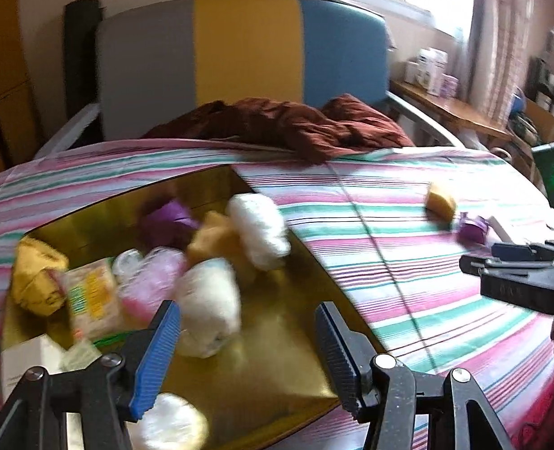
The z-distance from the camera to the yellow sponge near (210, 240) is 0.250 m.
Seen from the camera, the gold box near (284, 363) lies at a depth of 0.205 m.
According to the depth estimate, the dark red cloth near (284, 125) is 0.427 m from the camera.
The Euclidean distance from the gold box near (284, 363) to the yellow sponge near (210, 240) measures 0.129 m.
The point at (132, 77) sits 0.775 m from the camera.
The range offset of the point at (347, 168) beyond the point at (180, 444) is 0.328 m.
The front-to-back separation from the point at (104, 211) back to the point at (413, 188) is 0.163 m.
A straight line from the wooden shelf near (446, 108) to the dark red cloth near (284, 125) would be 0.942 m long.
